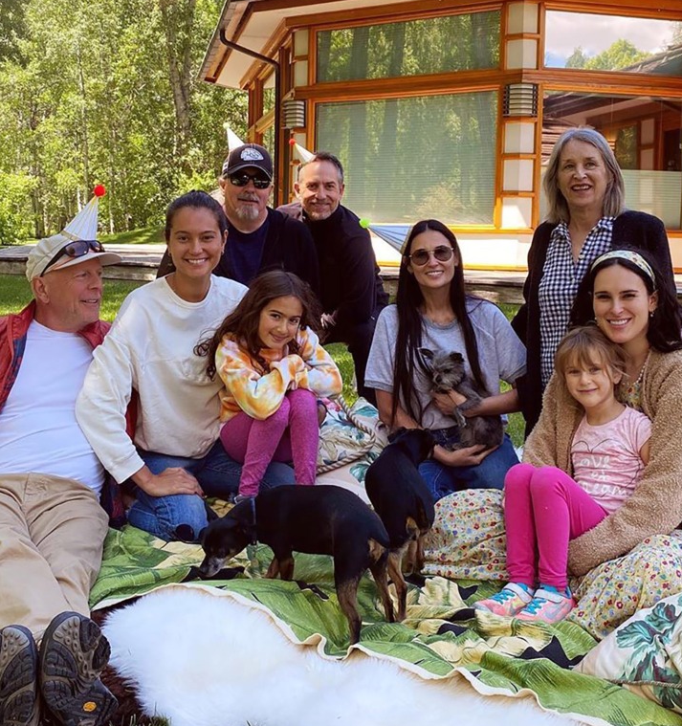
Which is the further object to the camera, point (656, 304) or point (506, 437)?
point (506, 437)

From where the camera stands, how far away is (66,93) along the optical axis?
121 ft

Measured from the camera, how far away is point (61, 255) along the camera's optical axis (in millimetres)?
3429

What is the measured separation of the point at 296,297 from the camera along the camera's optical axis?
3.75m

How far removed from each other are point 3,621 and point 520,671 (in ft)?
4.72

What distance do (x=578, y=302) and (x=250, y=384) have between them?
4.47ft

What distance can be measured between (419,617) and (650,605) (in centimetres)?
75

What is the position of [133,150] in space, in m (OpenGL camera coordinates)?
(-7.42, 7.59, -31.94)

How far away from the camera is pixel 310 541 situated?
295 centimetres

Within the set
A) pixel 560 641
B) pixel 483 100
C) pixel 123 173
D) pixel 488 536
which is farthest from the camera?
pixel 123 173

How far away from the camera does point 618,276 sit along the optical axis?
3.25 m

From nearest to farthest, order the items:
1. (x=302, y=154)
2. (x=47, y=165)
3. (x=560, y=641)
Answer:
1. (x=560, y=641)
2. (x=302, y=154)
3. (x=47, y=165)

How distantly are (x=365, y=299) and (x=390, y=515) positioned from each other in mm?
2565

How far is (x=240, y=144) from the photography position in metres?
5.05

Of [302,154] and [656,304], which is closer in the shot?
[656,304]

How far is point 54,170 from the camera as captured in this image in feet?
137

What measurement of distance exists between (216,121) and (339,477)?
27.0 meters

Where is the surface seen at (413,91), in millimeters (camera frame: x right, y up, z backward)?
(1009, 3773, -12412)

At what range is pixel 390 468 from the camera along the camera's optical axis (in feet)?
10.7

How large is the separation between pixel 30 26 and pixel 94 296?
37160 mm

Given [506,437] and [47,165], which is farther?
[47,165]

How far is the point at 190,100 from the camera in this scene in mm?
30170

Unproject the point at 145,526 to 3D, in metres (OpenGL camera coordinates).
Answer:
(-0.79, -0.66, -3.66)
